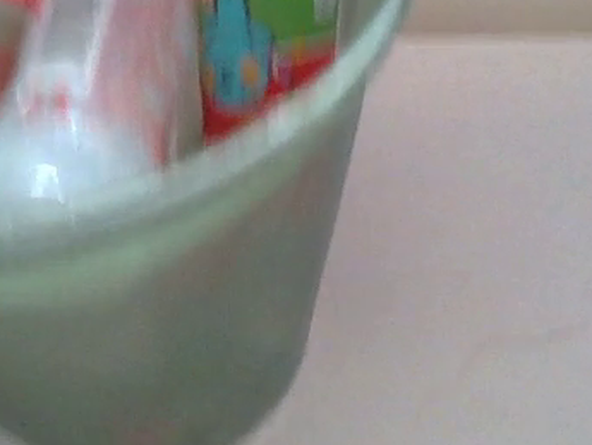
In this image, the depth of the bin located at x=153, y=351 is roughly 226 millimetres.
From the viewpoint of this photo, the plastic bottles located at x=86, y=59 is 194 millimetres away.
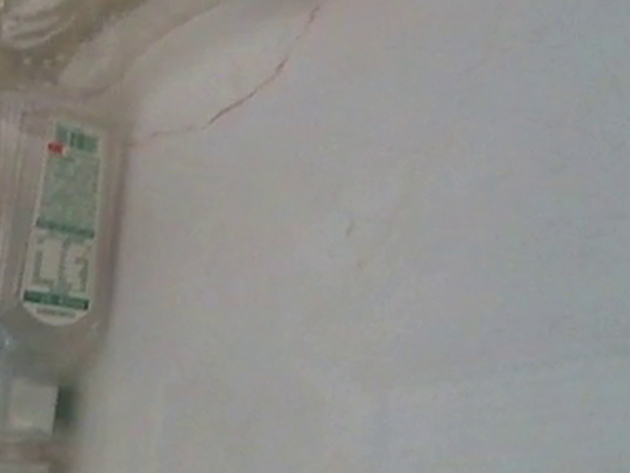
In this image, the depth of point x=225, y=171 is roughly 298 millimetres.
From the viewpoint of this photo, point x=267, y=263 is 276 millimetres away.
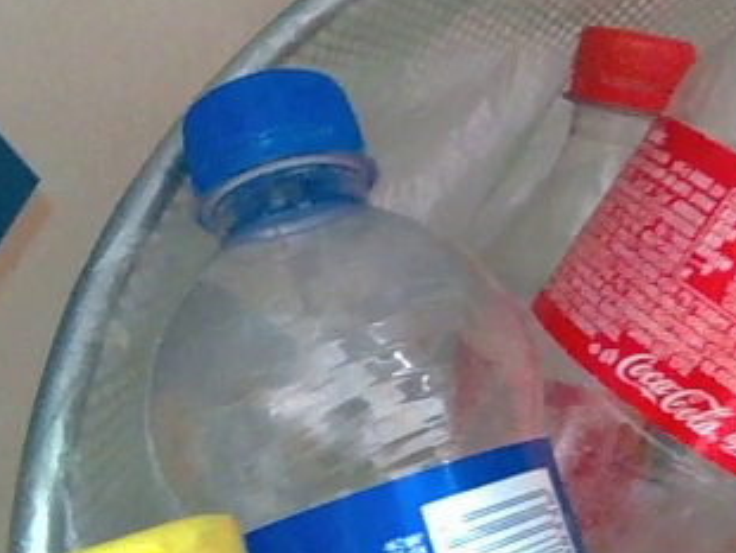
In this image, the depth of the blue-labelled bottle located at x=388, y=525 is roughly 124 millimetres.
From the viewpoint of this photo, point x=587, y=48 is 200 millimetres away.
